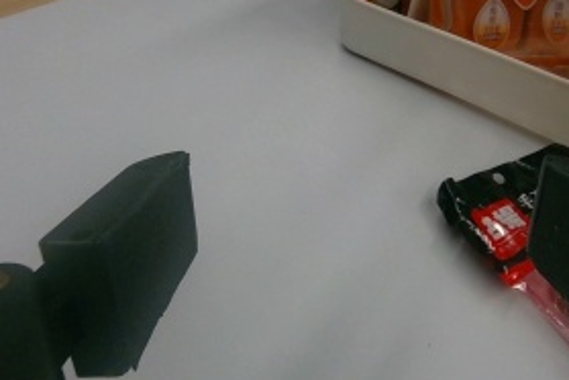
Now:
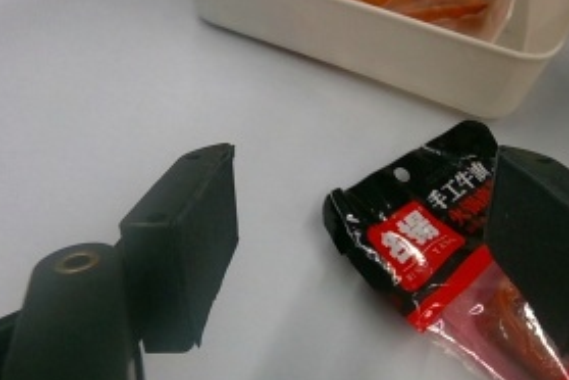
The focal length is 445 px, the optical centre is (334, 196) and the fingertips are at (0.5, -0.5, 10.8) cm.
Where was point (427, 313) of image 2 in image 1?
[513, 276]
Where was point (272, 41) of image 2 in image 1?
[400, 70]
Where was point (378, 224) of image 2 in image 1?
[479, 210]
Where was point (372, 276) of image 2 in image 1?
[475, 242]
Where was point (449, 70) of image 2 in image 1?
[543, 104]
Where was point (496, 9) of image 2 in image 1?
out of view
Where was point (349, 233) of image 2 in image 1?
[458, 211]
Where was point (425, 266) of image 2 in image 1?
[513, 245]
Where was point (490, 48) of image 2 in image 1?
out of view
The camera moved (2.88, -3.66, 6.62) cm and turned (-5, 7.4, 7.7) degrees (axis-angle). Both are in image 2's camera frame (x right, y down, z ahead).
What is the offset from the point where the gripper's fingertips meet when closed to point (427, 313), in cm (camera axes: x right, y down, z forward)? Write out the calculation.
Match in image 1: (513, 276)
Lens distortion: small
Without the rotation = (513, 276) rotated by (5, -7.4, -7.7) degrees = (454, 214)
Parallax in y = 214 - 313 = -99 px
Pixels from centre = 214 - 196 = 18 px
Depth = (focal length * move down - pixels from centre * move ahead) / parallax = (445 * (-3.66) - 18 * 6.62) / (-99) = (-1628.7 - 119.16) / (-99) = -1747.86 / (-99) = 17.7 cm
Right of the camera = (x - centre x) * depth / focal length = (427 - 334) * 17.7 / 445 = 3.7 cm
Down from the camera = (y - centre y) * depth / focal length = (313 - 196) * 17.7 / 445 = 4.7 cm
Offset = (right, down, depth) - fingertips = (3.7, 4.7, 17.7) - (0.5, -0.5, 10.8) = (3.2, 5.2, 6.9) cm
Between the fingers? no
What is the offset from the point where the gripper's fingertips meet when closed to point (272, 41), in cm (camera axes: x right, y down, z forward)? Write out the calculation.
Match in image 1: (400, 70)
Lens distortion: small
Without the rotation = (400, 70) rotated by (5, -7.4, -7.7) degrees = (323, 24)
Parallax in x = 323 - 272 = 51 px
Pixels from centre = 323 - 334 = -11 px
Depth = (focal length * move right - pixels from centre * move ahead) / parallax = (445 * 2.88 - (-11) * 6.62) / 51 = (1281.6 - (-72.82)) / 51 = 1354.42 / 51 = 26.6 cm
Right of the camera = (x - centre x) * depth / focal length = (272 - 334) * 26.6 / 445 = -3.7 cm
Down from the camera = (y - centre y) * depth / focal length = (41 - 196) * 26.6 / 445 = -9.3 cm
Offset = (right, down, depth) - fingertips = (-3.7, -9.3, 26.6) - (0.5, -0.5, 10.8) = (-4.2, -8.8, 15.8) cm
Between the fingers? no
